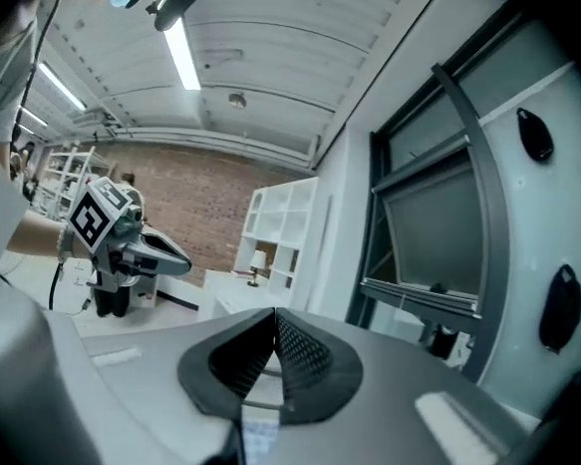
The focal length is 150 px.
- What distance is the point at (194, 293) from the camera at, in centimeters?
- about 188.7 centimeters
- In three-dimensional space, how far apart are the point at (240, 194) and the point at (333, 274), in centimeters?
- about 176.1 centimeters
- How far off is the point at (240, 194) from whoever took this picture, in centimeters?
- about 217.9 centimeters
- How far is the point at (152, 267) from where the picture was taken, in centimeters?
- about 17.4 centimeters
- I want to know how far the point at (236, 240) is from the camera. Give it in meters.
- about 2.113 meters
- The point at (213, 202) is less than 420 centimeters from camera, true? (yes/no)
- yes
